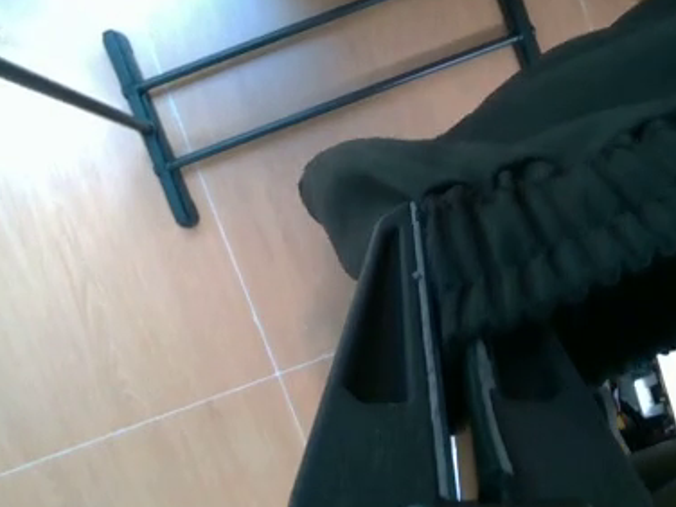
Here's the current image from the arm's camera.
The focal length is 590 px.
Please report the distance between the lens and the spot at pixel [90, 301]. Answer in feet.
~4.2 feet
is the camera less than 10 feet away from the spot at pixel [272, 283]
Yep
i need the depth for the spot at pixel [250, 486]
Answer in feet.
~4.2 feet
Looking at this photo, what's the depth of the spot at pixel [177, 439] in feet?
~4.2 feet
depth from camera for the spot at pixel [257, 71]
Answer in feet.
~4.0 feet
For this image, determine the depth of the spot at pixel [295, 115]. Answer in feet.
~4.0 feet
